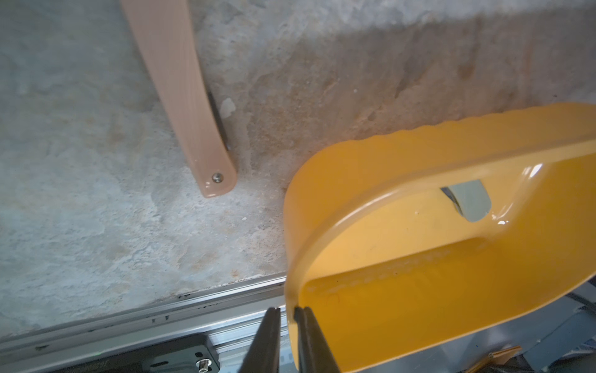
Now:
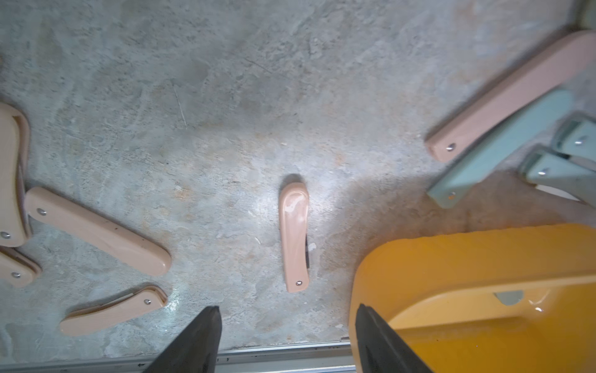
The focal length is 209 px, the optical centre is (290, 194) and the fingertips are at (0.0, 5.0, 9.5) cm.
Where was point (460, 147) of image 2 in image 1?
out of view
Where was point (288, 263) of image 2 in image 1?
[181, 135]
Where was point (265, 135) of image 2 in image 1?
out of view
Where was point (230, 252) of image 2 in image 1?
[69, 130]
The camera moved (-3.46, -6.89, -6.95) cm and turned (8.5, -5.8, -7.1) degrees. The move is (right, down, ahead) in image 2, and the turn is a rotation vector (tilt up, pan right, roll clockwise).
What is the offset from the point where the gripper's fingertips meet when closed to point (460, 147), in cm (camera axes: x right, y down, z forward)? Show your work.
In image 1: out of view, so can't triangulate
Depth ≈ 14.3 cm
Right of the camera = (x − centre x) × depth / focal length = (460 − 290) × 14.3 / 209 = 11.6 cm
Down from the camera = (y − centre y) × depth / focal length = (147 − 194) × 14.3 / 209 = -3.2 cm
From the fingertips = (right, down, depth) − fingertips = (11.6, -3.2, 14.3) − (0.0, 5.0, 9.5) = (11.6, -8.2, 4.8) cm
Would closing now pinch that exact spot? no
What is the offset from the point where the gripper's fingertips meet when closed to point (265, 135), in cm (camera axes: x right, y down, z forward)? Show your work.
In image 1: out of view, so can't triangulate
Depth ≈ 13.8 cm
Right of the camera ≈ -1.7 cm
Down from the camera ≈ -3.7 cm
From the fingertips = (right, down, depth) − fingertips = (-1.7, -3.7, 13.8) − (0.0, 5.0, 9.5) = (-1.7, -8.7, 4.3) cm
Would closing now pinch that exact spot? no
